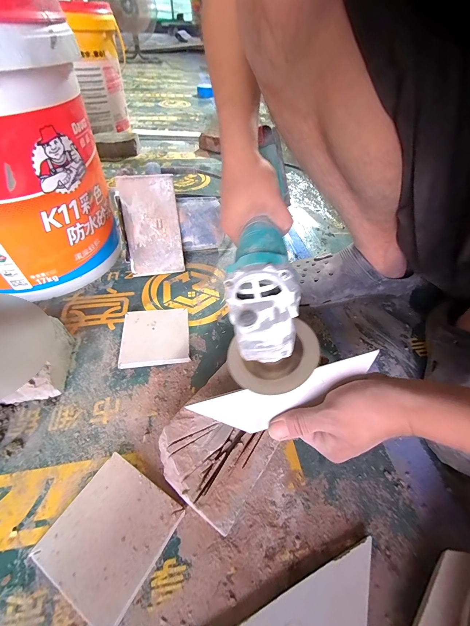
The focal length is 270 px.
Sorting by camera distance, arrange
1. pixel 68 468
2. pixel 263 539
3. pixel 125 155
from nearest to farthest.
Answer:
pixel 263 539 < pixel 68 468 < pixel 125 155

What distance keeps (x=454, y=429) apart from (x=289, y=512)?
17.5 centimetres

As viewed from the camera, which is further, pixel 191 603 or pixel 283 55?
pixel 191 603

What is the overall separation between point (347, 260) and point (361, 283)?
0.04m

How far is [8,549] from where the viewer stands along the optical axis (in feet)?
0.81

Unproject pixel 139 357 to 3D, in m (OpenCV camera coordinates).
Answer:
(-0.136, 0.064, 0.380)

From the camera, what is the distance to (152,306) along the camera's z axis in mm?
454

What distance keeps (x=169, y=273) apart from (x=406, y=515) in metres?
0.48

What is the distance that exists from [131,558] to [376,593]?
0.22 metres

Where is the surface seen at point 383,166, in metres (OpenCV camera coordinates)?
(0.142, -0.141, 0.256)

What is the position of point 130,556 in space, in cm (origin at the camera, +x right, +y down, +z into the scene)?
(-9.4, 22.0, 24.1)

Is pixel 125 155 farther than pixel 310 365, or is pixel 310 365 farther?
pixel 125 155

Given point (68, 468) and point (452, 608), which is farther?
point (68, 468)

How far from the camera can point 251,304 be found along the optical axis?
10.04 inches

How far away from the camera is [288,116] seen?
248 mm

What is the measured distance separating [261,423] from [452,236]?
294 mm

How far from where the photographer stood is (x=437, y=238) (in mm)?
309

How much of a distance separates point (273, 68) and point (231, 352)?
0.26m

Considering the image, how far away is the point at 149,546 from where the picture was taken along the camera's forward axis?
245 millimetres

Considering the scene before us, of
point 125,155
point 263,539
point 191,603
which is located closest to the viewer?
point 191,603

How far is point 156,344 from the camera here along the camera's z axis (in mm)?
396

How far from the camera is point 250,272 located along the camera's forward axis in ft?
0.81

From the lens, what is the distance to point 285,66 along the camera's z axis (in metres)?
0.21
